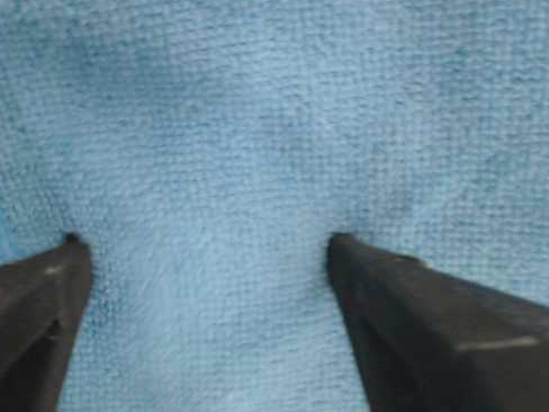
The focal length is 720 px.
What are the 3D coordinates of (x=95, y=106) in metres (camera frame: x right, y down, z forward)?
(-0.039, -0.022, 0.153)

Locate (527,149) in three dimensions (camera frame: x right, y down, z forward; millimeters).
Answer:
(47, -11, 136)

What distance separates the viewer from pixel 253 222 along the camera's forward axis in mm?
159

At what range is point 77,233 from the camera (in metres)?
0.158

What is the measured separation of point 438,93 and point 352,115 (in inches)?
0.63

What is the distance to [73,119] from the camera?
0.154 metres

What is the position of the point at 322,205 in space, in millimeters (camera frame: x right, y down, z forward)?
(11, 0, 159)

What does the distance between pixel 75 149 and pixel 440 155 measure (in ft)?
0.250

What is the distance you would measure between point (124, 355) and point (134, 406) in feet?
0.041

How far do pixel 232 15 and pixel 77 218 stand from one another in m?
0.056

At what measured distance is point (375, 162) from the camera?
0.446 feet

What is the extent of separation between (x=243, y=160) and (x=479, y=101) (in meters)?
0.051

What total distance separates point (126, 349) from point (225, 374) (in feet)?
0.078

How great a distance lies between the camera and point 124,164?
155 millimetres

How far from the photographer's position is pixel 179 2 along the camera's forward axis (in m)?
0.146

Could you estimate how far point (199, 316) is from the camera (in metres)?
0.163

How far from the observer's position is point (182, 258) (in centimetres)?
16.0

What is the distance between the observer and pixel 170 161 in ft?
0.511
